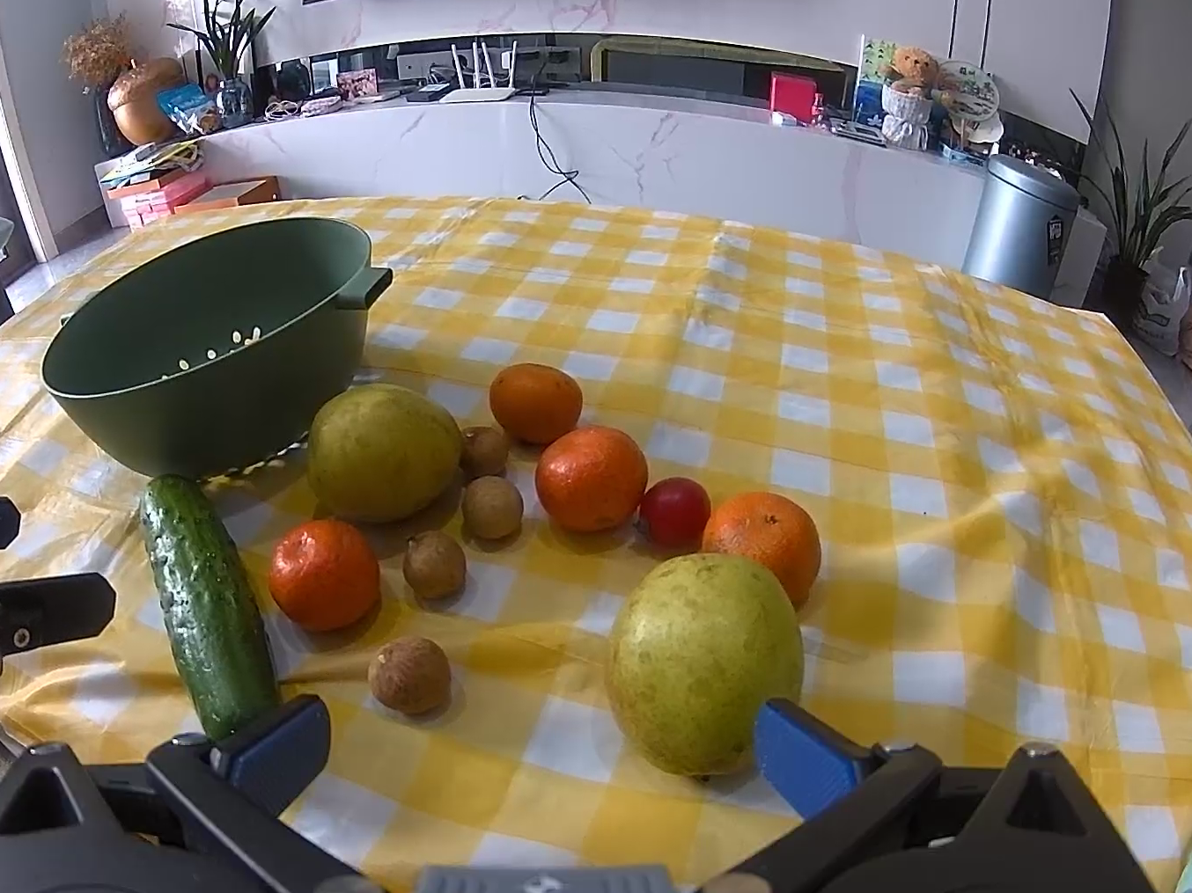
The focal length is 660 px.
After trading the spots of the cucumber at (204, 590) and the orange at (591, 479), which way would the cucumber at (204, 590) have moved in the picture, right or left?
right

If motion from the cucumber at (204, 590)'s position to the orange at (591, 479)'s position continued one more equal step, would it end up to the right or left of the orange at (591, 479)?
right

